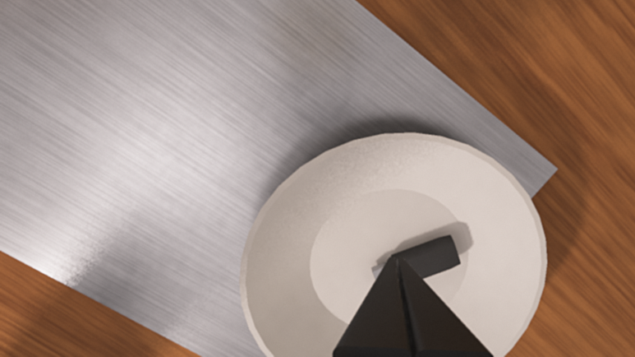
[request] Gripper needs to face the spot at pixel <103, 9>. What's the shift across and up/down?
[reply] Left: 12.6 centimeters, up: 7.3 centimeters
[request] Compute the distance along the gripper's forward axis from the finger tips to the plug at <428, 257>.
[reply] 6.6 centimeters
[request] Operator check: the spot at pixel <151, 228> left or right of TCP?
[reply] Left
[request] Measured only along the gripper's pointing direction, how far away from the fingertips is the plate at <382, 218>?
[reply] 7.5 centimeters
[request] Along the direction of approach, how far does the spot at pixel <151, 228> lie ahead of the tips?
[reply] 6.7 centimeters
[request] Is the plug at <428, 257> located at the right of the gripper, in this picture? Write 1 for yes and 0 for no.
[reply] 1
